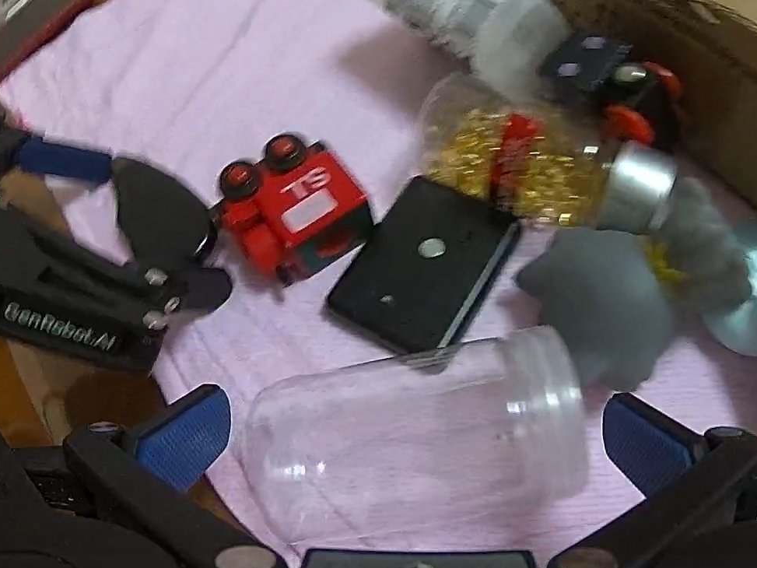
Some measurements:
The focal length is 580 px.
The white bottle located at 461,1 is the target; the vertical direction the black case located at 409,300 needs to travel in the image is up.
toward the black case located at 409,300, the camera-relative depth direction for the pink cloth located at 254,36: closer
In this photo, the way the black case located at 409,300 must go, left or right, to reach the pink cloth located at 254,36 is left.
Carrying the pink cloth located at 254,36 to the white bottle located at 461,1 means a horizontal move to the right in the frame.
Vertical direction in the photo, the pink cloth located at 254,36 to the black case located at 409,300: down.
